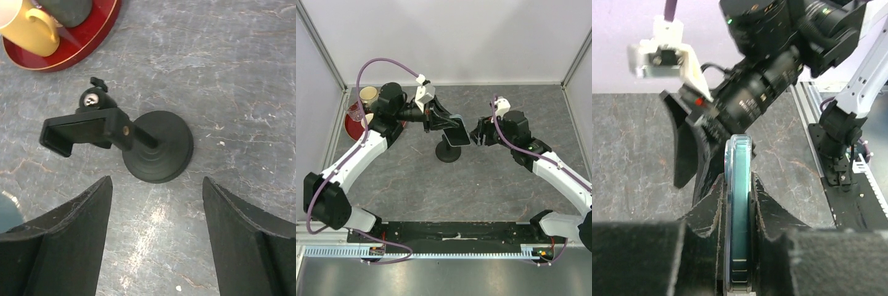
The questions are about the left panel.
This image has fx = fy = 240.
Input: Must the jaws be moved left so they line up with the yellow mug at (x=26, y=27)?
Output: Yes
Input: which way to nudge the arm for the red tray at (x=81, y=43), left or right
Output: Left
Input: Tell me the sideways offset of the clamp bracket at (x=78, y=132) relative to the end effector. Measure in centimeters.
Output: Left: 6.7 centimeters
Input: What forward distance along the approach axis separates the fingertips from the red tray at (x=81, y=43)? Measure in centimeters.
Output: 39.1 centimeters
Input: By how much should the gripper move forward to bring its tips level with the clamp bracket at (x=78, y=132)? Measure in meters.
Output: 0.062 meters
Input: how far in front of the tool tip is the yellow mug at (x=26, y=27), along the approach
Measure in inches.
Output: 14.0 inches
